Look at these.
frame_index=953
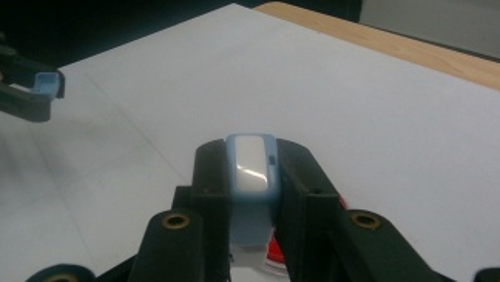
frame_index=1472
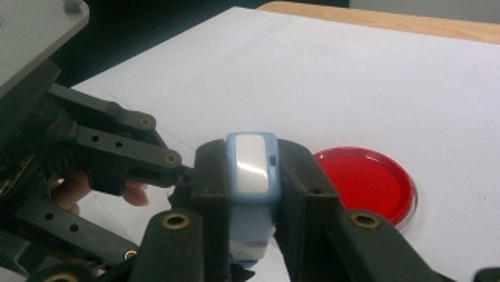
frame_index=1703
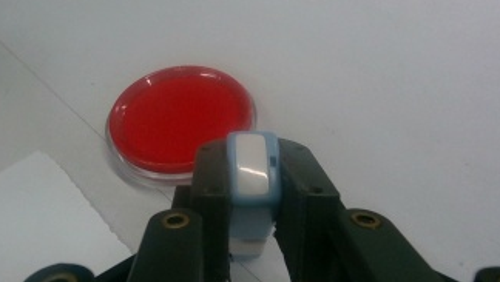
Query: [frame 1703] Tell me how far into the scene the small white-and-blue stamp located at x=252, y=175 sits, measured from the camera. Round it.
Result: Roughly 9 cm
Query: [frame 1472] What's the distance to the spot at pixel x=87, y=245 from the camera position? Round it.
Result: Roughly 11 cm
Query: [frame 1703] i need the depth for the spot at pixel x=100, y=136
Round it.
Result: Roughly 18 cm
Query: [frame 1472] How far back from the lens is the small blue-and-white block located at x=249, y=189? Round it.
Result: Roughly 9 cm
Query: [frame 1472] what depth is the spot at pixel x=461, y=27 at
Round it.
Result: Roughly 46 cm
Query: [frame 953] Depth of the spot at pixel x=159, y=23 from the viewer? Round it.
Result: Roughly 73 cm
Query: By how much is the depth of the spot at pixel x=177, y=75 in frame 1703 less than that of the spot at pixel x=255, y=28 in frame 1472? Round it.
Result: 32 cm
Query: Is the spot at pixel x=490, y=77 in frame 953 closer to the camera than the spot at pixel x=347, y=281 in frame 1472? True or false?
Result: False
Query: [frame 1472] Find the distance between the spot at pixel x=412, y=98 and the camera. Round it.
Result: Roughly 32 cm
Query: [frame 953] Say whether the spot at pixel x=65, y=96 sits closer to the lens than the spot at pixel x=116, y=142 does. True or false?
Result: False
